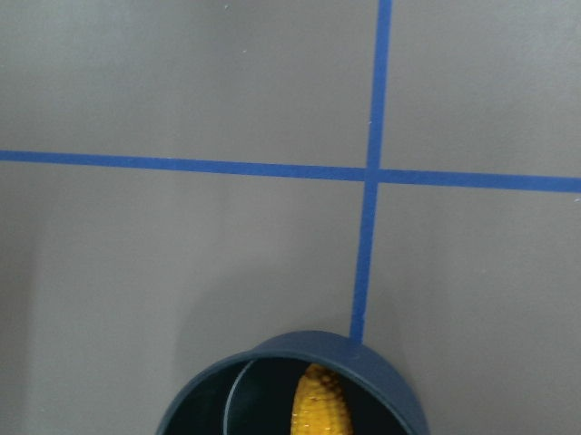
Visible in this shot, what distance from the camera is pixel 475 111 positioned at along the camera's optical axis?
0.293 metres

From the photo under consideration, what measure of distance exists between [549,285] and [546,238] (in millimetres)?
31

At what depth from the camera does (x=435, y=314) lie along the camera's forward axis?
29.4 centimetres

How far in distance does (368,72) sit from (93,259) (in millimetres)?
284

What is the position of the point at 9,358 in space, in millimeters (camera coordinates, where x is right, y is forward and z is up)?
(-266, 394, -135)

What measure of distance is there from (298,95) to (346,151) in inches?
2.35

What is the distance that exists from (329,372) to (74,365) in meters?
0.237

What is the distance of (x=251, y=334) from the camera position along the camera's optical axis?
0.331 meters

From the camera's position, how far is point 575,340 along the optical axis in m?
0.270

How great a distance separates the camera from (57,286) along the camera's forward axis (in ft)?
1.258

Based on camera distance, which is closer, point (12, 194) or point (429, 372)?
point (429, 372)

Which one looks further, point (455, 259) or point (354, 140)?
point (354, 140)

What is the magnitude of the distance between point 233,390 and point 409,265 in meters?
0.167

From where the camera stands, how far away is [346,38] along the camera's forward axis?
0.320 m

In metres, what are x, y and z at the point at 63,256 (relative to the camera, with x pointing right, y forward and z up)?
(-0.209, 0.383, -0.037)

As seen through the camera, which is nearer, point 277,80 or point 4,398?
point 277,80

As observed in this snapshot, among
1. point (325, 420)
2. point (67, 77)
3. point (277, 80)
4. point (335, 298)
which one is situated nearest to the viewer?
point (325, 420)

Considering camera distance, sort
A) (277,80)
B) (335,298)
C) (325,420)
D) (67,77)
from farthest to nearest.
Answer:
(67,77) > (277,80) > (335,298) > (325,420)

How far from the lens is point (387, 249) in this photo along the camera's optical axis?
305 millimetres

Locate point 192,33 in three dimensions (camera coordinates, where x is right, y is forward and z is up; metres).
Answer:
(-0.084, 0.357, 0.156)

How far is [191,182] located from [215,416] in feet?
0.609

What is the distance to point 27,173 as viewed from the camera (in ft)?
1.307

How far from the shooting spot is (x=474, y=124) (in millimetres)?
293
